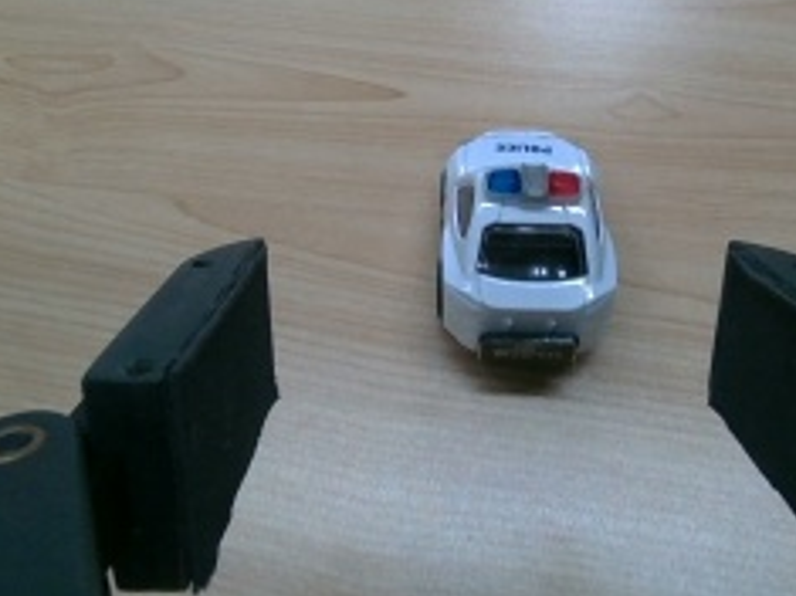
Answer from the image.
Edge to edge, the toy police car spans 1.5 inches.
